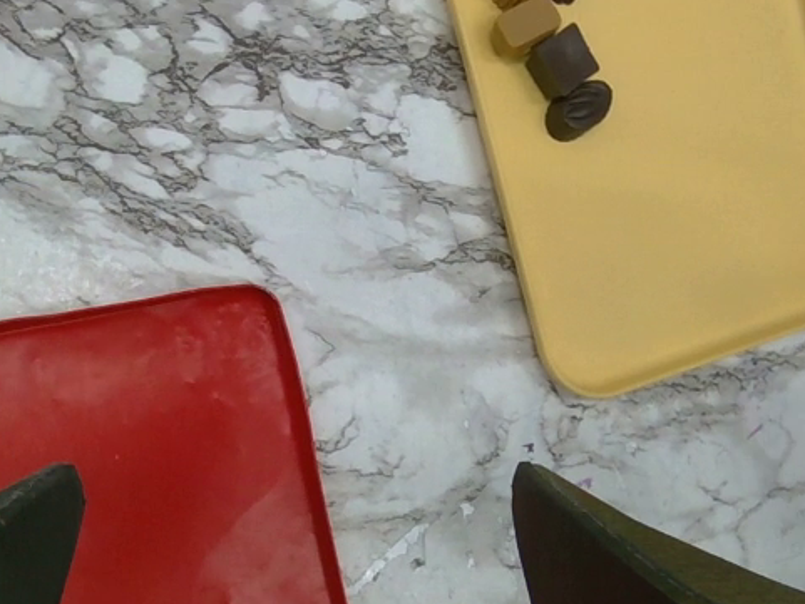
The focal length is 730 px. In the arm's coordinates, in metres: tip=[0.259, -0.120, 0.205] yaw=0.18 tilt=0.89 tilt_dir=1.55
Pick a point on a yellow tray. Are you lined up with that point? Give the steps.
Yellow tray: at (690, 226)
Going straight down, the gripper lands at: (208, 426)
Gap right in the image ≈ 0.260 m
Gap up in the image ≈ 0.105 m
Image right, in the arm's axes = (cos(yaw), sin(yaw)) = (cos(0.18), sin(0.18)) = (0.984, 0.179)
Image up, in the arm's axes = (-sin(yaw), cos(yaw)) = (-0.179, 0.984)
Move = gap right × image right + gap up × image up = 0.260 × (0.984, 0.179) + 0.105 × (-0.179, 0.984) = (0.237, 0.150) m
Goal = tip + move = (0.259, -0.120) + (0.237, 0.150) = (0.496, 0.030) m
Length of the move = √(0.237² + 0.150²) = 0.280 m
Lined up (within 0.02 m)? 0.280 ≥ 0.02, so no
